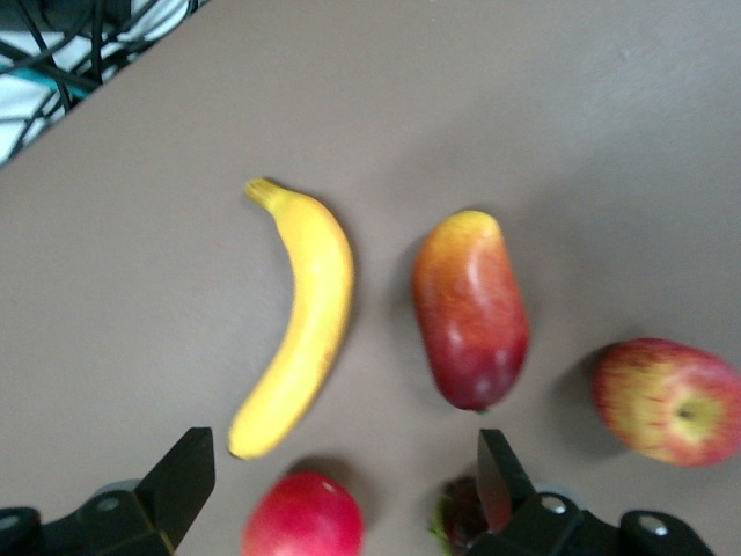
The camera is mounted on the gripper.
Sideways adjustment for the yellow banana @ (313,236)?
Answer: Left 2.8 centimetres.
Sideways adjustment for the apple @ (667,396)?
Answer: Right 16.9 centimetres.
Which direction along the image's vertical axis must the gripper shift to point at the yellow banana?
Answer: Up.
